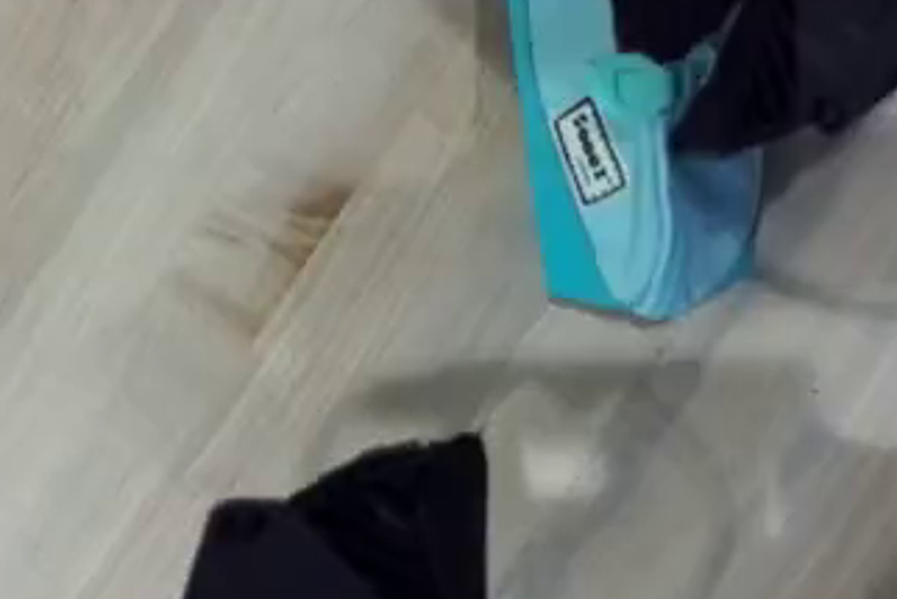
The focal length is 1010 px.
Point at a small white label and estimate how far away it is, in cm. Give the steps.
Position in the image: (591, 157)
Endpoints: (569, 109), (606, 196)
Span in pixels = sqrt((606 - 569)**2 + (196 - 109)**2) = 95 px
True span ~ 3.0 cm
Distance = focal length * true span / span in pixels = 1010 * 3.0 / 95 = 31.9 cm
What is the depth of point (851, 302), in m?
0.40
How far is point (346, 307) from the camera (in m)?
0.41
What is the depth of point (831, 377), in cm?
39.7
